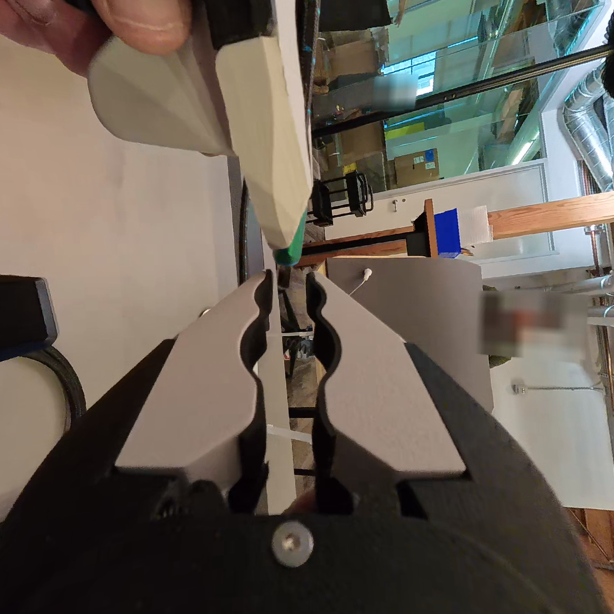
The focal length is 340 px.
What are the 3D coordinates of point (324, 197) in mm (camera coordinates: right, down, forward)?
(129, -867, 2694)

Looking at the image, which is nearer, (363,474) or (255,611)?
(255,611)

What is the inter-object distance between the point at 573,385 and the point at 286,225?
5.13m

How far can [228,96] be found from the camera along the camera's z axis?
3.23 inches

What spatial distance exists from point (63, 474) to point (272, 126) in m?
0.09

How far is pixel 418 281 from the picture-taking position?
20.29 inches

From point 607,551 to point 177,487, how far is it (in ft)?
23.60

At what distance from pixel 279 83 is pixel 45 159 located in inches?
11.46

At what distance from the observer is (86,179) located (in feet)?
1.00

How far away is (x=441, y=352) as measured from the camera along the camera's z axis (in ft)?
1.76

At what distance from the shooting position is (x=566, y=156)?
3.61 meters

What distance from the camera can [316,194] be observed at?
8.264 ft

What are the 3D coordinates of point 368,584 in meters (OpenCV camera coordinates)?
(0.008, 0.037, 0.046)

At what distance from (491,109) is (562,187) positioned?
4.085 ft

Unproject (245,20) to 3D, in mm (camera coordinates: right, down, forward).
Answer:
(-13, -62, 73)

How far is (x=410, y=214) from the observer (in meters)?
4.11

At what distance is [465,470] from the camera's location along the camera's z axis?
0.07m

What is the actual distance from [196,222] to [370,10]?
3.098 ft

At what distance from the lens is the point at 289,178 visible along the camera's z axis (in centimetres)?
9.8
